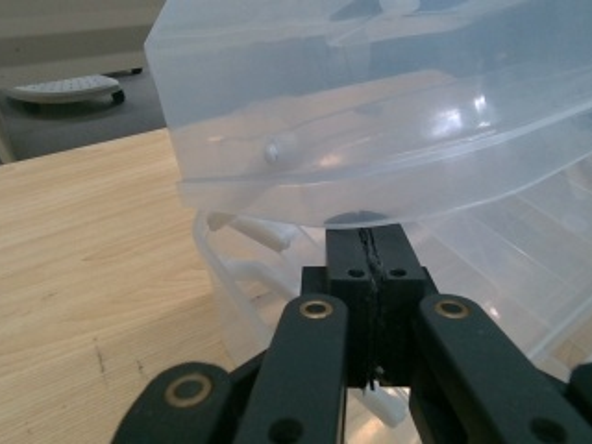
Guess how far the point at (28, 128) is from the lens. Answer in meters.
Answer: 1.623 meters
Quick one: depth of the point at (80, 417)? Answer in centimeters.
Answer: 24.2 centimeters
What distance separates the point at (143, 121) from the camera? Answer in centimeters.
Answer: 171.2 centimeters
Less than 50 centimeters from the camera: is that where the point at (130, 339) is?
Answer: Yep
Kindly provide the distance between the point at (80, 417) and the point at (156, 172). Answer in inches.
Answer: 10.0 inches
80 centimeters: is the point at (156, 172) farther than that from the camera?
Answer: Nope
